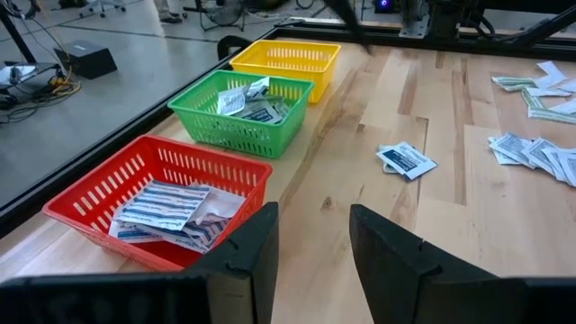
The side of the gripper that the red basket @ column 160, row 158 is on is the left.
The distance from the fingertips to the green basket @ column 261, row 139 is 22.7 centimeters.
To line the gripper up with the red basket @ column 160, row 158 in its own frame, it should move 14.6 centimeters left and 4.2 centimeters down.
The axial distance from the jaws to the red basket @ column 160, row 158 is 19.0 centimeters.
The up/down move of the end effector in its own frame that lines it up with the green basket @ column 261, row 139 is 3.0 centimeters down.
